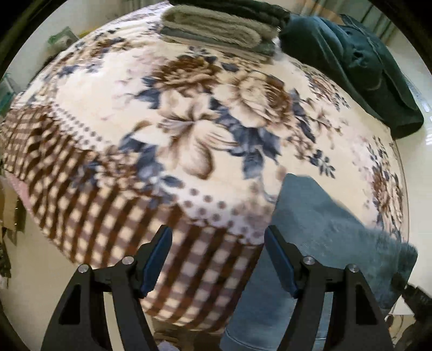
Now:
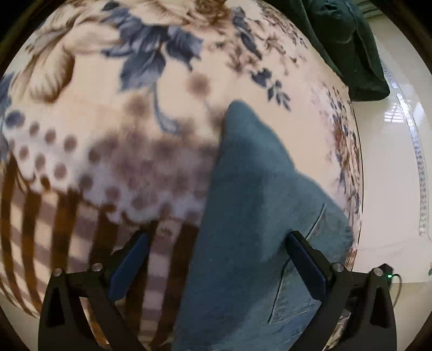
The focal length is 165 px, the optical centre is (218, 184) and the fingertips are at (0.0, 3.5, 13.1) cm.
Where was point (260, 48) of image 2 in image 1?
[313, 131]
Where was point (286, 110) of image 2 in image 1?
[332, 178]
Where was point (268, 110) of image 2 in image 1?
[319, 180]
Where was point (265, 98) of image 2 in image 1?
[318, 174]
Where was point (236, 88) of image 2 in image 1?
[300, 170]
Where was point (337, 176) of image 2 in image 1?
[374, 219]
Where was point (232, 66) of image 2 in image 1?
[298, 156]
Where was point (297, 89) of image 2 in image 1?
[340, 157]
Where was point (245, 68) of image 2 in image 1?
[305, 154]
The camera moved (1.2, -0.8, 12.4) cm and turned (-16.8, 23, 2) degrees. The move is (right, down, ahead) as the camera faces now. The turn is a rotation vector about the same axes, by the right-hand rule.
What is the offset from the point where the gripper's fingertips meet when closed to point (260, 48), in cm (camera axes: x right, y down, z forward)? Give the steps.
In image 1: (313, 131)
Lens distortion: too large to triangulate
Depth by eye: about 16.5 cm
Right of the camera: about 5.8 cm
Down from the camera: about -18.9 cm
Offset = (right, down, depth) - fingertips = (5.8, -18.9, 16.5) - (0.0, 3.5, 13.1) = (5.8, -22.4, 3.4) cm
Between the fingers? no
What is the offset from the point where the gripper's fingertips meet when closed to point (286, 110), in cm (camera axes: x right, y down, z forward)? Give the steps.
In image 1: (332, 178)
Lens distortion: too large to triangulate
Depth by eye: about 17.4 cm
Right of the camera: about 8.2 cm
Down from the camera: about -8.9 cm
Offset = (right, down, depth) - fingertips = (8.2, -8.9, 17.4) - (0.0, 3.5, 13.1) = (8.2, -12.4, 4.3) cm
Between the fingers? no
